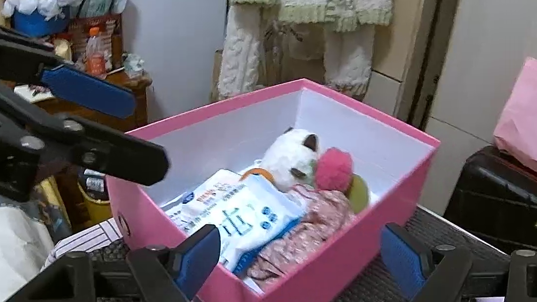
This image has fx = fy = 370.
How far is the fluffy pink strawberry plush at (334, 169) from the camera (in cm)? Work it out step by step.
Real size ~ 3.9 cm
Endpoints: (315, 167), (352, 171)
Size in pixels = sqrt((352 - 315)**2 + (171 - 167)**2) = 37 px
Depth = focal length * real size / size in pixels = 370 * 3.9 / 37 = 39.0 cm
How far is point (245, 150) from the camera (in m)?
0.45
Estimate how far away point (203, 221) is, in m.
0.34
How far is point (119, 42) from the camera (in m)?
1.09
